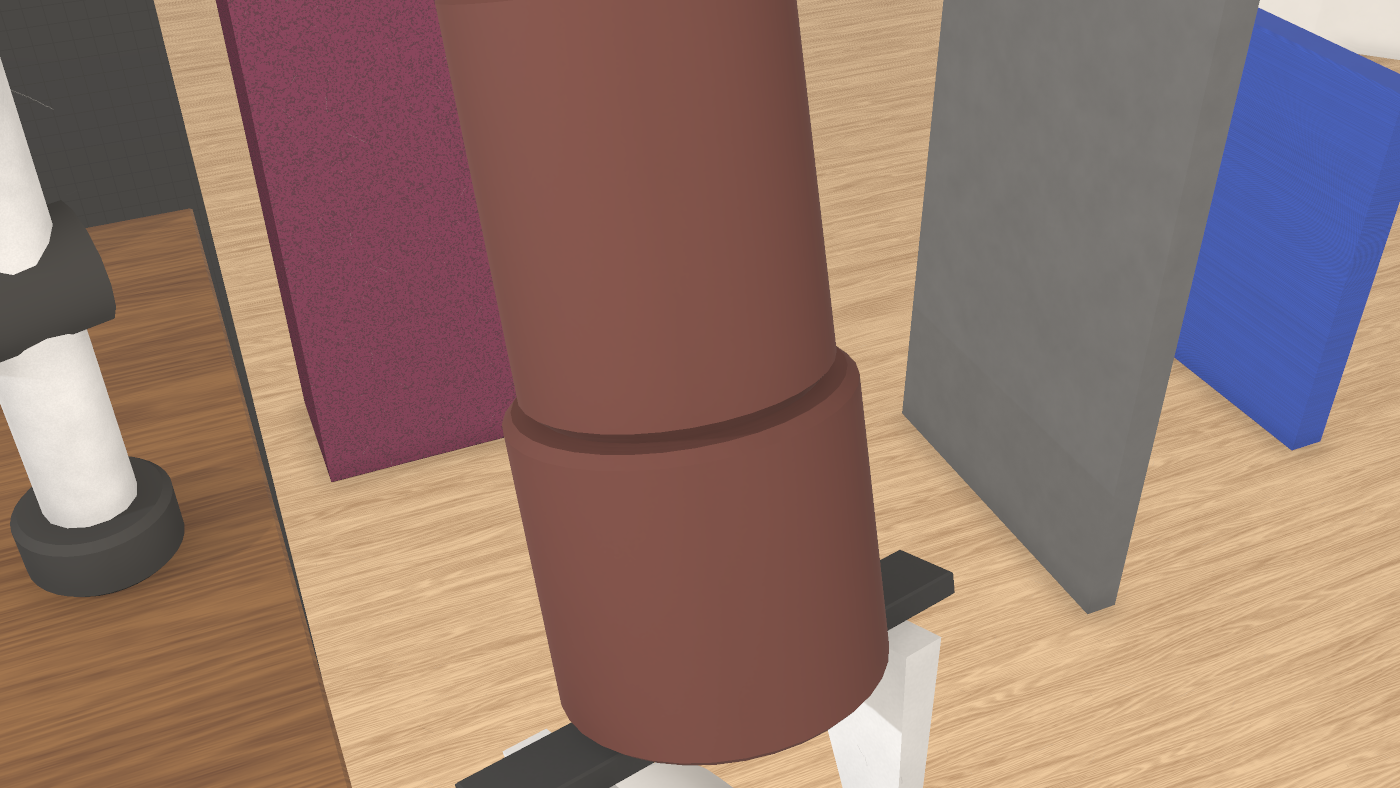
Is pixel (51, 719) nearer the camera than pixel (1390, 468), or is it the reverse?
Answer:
pixel (51, 719)
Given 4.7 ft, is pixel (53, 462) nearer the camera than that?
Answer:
yes
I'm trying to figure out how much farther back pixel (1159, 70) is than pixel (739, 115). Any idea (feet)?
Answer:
4 ft
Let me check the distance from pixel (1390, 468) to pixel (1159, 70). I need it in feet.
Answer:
3 ft
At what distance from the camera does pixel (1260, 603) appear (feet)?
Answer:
6 ft
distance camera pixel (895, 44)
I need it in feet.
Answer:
11 ft
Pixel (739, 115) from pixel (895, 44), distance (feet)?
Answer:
11 ft
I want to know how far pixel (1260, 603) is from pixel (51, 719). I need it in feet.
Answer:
5 ft
